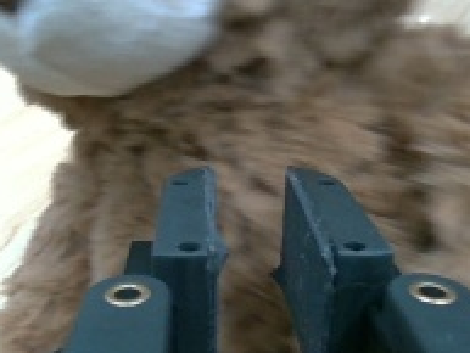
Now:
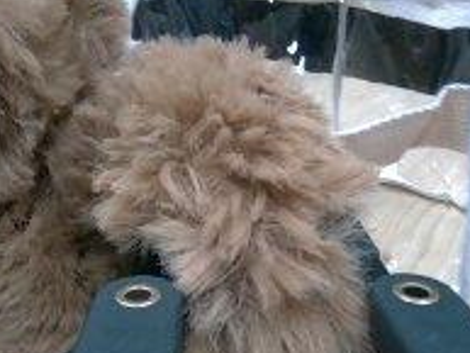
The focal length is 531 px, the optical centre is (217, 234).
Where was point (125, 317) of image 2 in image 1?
on the gripper
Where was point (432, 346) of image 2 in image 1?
on the gripper
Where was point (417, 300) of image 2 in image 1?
on the gripper
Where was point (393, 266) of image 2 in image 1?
hidden
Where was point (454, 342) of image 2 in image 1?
on the gripper
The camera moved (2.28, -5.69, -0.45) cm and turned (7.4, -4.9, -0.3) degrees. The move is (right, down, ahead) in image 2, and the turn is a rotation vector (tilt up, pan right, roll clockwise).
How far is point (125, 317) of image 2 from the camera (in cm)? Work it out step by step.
Match in image 1: it moves with the camera, so can't triangulate
Depth: about 7.4 cm
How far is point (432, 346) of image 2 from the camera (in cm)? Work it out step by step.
Match in image 1: it moves with the camera, so can't triangulate
Depth: about 6.7 cm
